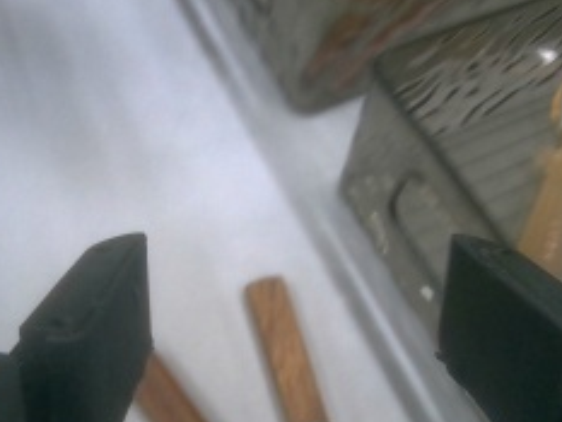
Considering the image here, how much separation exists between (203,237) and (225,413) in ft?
0.238

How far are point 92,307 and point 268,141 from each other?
18.4cm

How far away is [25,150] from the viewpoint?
23.5 centimetres

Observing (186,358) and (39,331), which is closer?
(39,331)

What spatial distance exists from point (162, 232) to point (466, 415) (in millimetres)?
141

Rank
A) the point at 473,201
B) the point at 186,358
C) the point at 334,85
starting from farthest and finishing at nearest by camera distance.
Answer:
the point at 334,85, the point at 186,358, the point at 473,201

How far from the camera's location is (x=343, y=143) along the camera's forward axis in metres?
0.250

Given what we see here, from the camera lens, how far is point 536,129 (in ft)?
0.852

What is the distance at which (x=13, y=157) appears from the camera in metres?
0.233

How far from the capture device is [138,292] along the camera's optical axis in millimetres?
90

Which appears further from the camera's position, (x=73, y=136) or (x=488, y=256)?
(x=73, y=136)

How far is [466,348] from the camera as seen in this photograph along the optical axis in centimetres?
9.1

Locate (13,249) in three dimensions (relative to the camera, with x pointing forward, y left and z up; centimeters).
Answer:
(21.3, 11.3, -1.6)

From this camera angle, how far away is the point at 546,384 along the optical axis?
72 mm

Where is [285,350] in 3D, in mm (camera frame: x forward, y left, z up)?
(194, -1, -52)

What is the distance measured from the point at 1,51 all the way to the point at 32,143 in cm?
6.0

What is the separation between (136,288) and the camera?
0.292 ft

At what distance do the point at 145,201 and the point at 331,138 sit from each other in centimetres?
9.1

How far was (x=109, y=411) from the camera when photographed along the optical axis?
0.239 feet

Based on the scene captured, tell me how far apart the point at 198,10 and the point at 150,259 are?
5.63 inches

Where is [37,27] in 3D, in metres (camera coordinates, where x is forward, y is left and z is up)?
(0.269, 0.127, 0.095)

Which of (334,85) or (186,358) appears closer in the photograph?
(186,358)

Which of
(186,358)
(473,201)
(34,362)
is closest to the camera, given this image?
(34,362)
